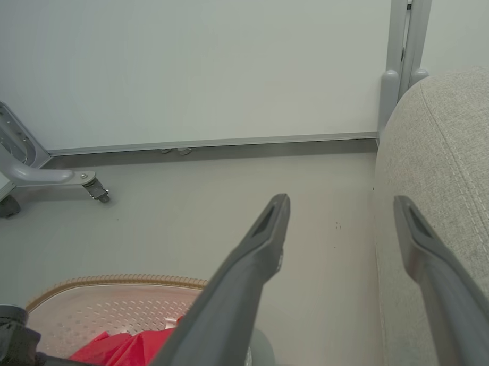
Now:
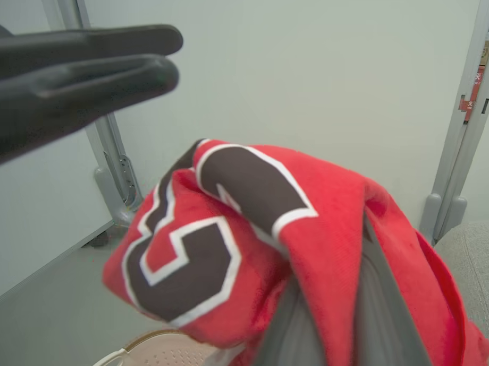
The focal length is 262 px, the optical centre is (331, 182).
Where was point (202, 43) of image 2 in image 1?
out of view
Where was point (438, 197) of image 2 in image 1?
[395, 74]
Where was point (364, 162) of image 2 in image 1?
[296, 41]
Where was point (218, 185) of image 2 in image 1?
moved
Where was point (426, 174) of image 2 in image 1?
[376, 45]
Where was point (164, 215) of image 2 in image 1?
moved
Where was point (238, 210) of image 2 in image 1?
moved
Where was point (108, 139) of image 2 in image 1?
out of view
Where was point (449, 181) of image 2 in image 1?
[404, 49]
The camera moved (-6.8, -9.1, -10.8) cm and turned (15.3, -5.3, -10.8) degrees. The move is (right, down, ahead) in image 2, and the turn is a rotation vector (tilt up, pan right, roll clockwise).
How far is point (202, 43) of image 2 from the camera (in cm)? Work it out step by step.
In image 1: out of view, so can't triangulate
Depth by eye: about 64.0 cm
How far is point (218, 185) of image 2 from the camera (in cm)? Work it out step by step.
In image 1: it moved, so can't triangulate
Depth by eye: about 8.0 cm
